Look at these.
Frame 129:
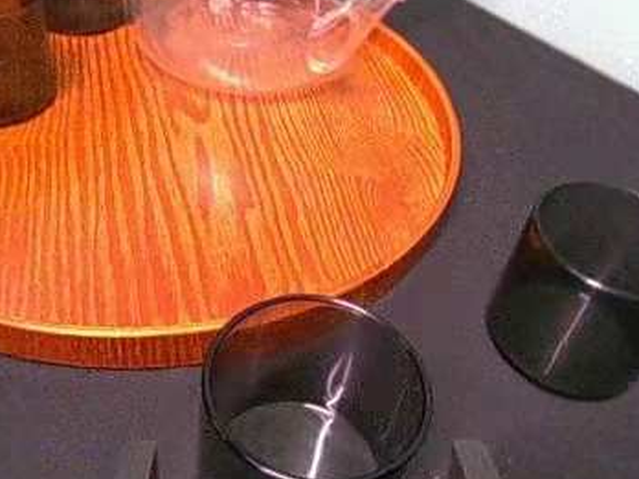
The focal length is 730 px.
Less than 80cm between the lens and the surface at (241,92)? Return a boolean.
True
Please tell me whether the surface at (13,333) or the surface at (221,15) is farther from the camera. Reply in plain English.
The surface at (221,15) is deeper.
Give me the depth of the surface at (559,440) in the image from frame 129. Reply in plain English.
26.9cm.
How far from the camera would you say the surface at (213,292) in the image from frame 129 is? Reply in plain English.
It's about 29.6cm away.
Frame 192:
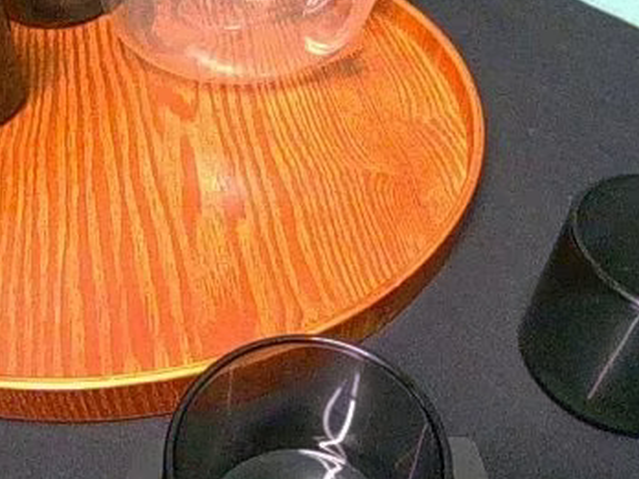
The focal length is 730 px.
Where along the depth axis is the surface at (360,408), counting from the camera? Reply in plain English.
Close to 19.0cm.
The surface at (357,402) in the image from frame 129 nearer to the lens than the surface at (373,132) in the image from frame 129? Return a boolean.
True
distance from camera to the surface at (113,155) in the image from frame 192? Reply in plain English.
32.0cm.
